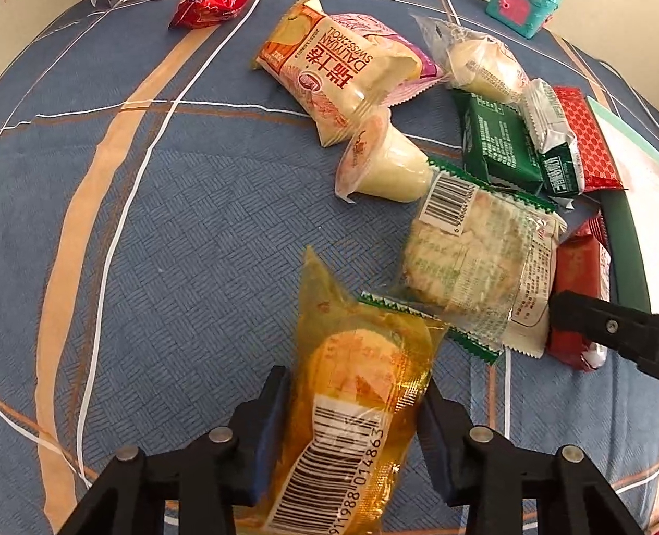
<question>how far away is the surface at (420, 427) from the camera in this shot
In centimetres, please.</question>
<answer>8.4 centimetres.</answer>
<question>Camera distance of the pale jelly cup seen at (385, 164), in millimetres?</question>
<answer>Maybe 129 millimetres.</answer>
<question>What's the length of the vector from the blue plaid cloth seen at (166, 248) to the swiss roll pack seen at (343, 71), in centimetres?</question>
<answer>Straight line: 12.1 centimetres.</answer>
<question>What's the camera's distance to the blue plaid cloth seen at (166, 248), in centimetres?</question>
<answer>13.8 centimetres or so.</answer>
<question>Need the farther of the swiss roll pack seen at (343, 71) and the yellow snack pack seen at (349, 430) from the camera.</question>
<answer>That's the swiss roll pack.</answer>
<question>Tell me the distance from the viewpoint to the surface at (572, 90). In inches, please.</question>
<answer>I'd say 7.4 inches.</answer>
